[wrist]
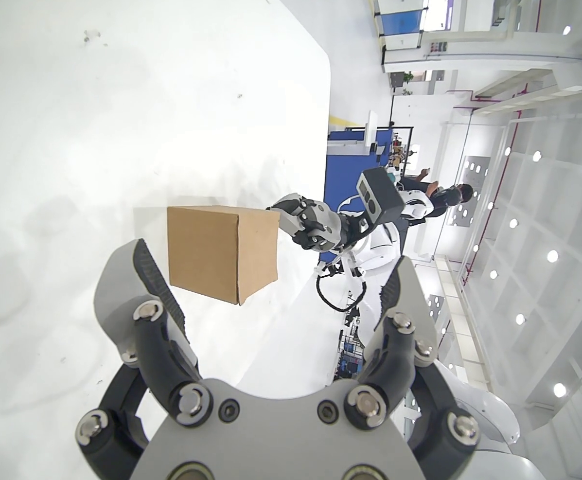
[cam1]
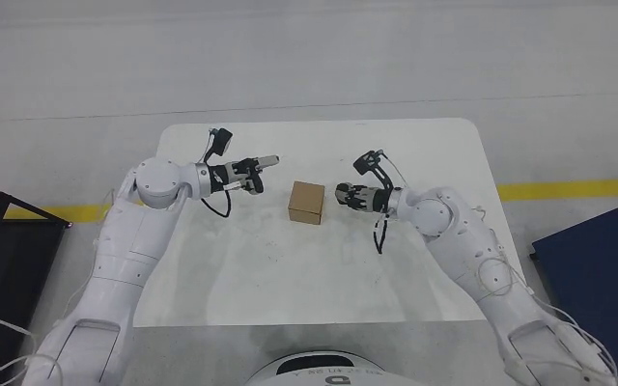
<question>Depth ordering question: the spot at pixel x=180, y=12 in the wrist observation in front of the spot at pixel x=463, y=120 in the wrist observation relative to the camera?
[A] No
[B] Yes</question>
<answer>B</answer>
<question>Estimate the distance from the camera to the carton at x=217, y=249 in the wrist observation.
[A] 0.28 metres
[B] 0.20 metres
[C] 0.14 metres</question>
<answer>B</answer>
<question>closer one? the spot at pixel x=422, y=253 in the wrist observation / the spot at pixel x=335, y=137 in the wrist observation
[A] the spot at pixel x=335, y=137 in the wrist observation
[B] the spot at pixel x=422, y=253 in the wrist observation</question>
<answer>A</answer>
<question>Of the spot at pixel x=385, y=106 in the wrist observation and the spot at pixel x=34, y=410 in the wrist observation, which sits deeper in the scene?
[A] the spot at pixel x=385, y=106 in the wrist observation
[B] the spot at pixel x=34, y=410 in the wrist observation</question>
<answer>A</answer>
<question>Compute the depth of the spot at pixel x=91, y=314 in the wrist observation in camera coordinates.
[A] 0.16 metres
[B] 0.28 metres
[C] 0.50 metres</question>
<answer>A</answer>
